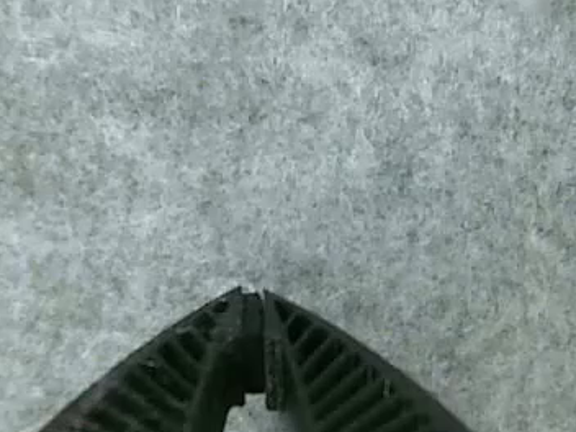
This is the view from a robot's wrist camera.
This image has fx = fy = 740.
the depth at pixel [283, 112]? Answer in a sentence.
The distance between the lens and pixel [283, 112] is 13.8 centimetres.
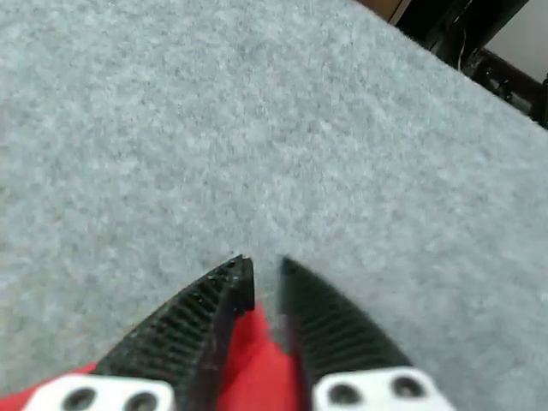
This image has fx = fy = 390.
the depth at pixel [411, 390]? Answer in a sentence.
The distance between the lens and pixel [411, 390] is 7.5 centimetres.
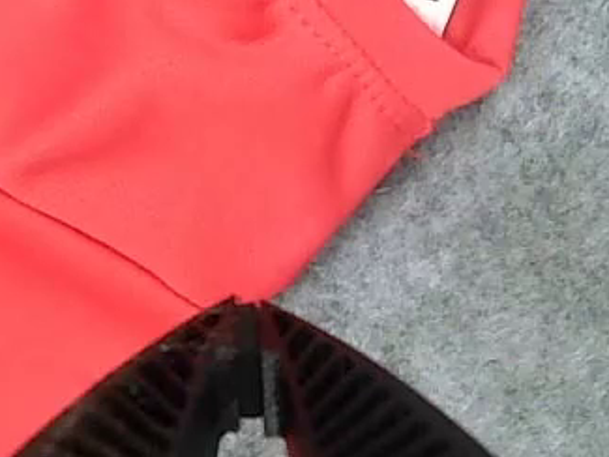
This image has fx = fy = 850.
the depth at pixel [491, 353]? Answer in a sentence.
The distance between the lens and pixel [491, 353] is 20.7 centimetres.
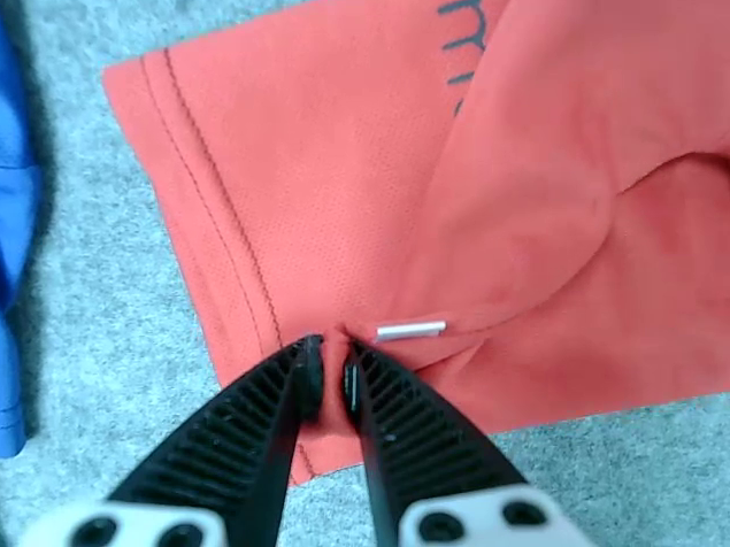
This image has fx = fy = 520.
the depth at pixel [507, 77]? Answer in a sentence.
The distance between the lens and pixel [507, 77] is 12.4 centimetres.
